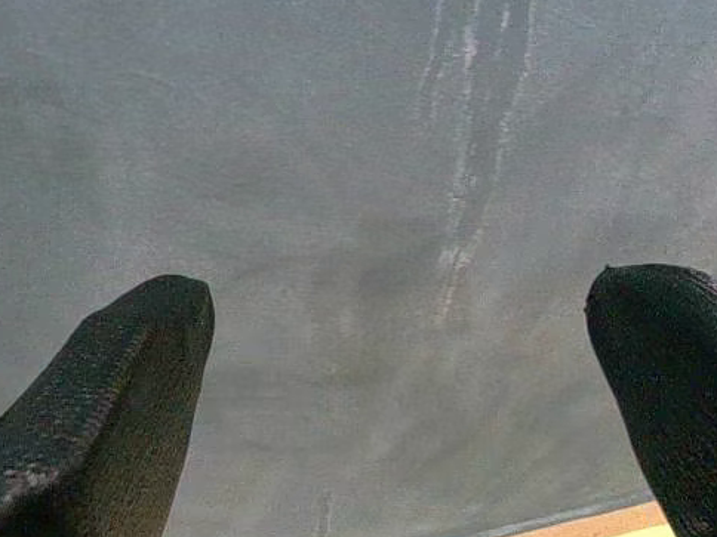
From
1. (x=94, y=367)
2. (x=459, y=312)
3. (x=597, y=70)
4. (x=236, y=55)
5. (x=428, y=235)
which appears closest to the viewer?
(x=94, y=367)

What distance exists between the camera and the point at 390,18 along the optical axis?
258 millimetres

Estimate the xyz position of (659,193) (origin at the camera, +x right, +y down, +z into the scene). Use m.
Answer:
(0.194, -0.049, 0.385)

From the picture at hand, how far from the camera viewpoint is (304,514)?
57.0cm

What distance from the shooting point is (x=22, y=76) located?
233mm

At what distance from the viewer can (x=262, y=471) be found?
1.619 ft

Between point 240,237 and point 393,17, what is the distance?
0.136 meters

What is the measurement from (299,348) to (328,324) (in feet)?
0.087

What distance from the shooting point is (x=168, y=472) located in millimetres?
82

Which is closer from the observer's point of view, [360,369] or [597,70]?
[597,70]

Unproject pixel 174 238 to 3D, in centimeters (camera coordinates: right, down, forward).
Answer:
(-9.4, -1.5, 30.9)

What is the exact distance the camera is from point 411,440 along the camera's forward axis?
52.2 cm

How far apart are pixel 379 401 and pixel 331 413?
38 millimetres

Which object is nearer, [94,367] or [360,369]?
[94,367]

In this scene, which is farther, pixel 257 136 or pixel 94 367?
pixel 257 136

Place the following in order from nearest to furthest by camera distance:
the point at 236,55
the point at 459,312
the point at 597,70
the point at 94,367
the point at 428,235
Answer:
the point at 94,367 → the point at 236,55 → the point at 597,70 → the point at 428,235 → the point at 459,312

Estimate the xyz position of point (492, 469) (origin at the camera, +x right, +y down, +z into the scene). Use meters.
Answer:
(0.134, 0.202, 0.613)

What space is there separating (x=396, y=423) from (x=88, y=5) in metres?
0.379

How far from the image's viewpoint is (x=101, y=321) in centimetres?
7.8

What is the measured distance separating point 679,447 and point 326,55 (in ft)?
0.739

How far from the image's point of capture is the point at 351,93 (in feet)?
0.915

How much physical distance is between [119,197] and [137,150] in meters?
0.028

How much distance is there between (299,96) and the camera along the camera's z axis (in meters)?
0.273
